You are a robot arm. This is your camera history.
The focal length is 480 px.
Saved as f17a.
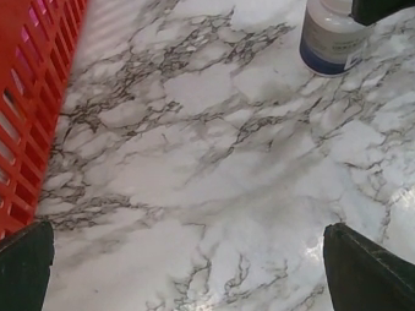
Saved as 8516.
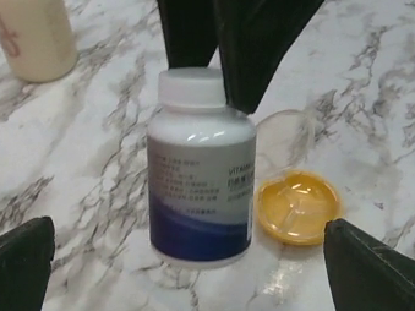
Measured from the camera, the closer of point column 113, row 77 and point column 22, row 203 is point column 22, row 203.
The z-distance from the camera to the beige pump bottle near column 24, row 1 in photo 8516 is 18.3in.
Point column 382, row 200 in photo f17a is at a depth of 14.1in.
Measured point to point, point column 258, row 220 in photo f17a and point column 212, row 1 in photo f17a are 8.2in apart.
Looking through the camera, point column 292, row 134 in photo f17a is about 15.1in away.
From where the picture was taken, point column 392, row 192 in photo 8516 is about 17.1in away.
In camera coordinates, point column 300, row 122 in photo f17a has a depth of 15.2in.
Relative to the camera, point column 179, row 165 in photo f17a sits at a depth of 15.0in.
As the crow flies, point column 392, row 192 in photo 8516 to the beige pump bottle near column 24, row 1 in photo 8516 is 15.4in.
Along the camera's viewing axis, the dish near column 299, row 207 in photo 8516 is 16.4in out.
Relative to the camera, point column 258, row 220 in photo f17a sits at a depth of 14.1in.
